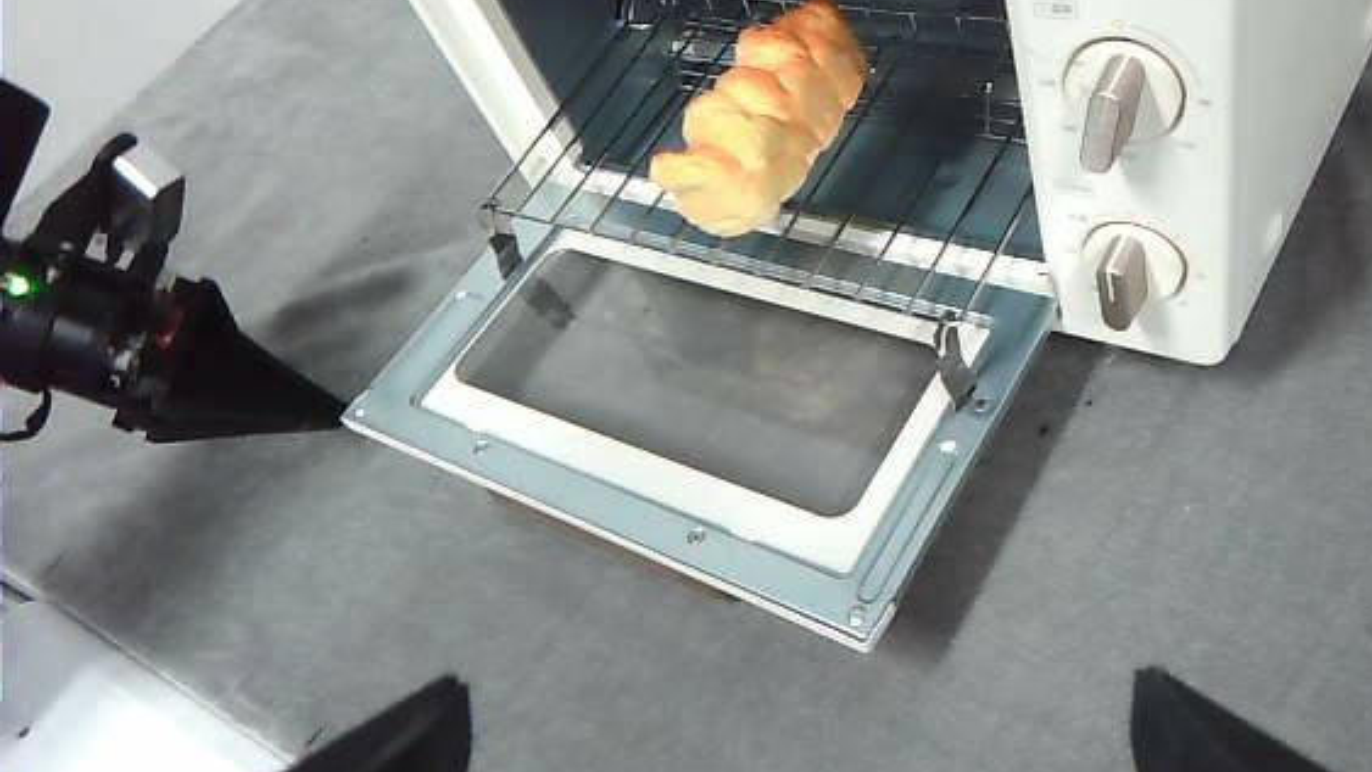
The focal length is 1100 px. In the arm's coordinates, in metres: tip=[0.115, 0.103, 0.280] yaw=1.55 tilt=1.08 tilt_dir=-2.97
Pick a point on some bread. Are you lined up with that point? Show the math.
Bread: pixel (759, 113)
Spot straight below the gripper: below the image
Error right in the image ≈ -0.062 m
Error up in the image ≈ 0.313 m
Image right, in the arm's axes = (cos(yaw), sin(yaw)) = (cos(1.55), sin(1.55)) = (0.021, 1.000)
Image up, in the arm's axes = (-sin(yaw), cos(yaw)) = (-1.000, 0.021)
Move = error right × image right + error up × image up = -0.062 × (0.021, 1.000) + 0.313 × (-1.000, 0.021) = (-0.314, -0.055) m
Target = tip + move = (0.115, 0.103) + (-0.314, -0.055) = (-0.199, 0.048) m
Distance to move = √((-0.314)² + (-0.055)²) = 0.319 m
Lined up (within 0.02 m)? 0.319 ≥ 0.02, so no
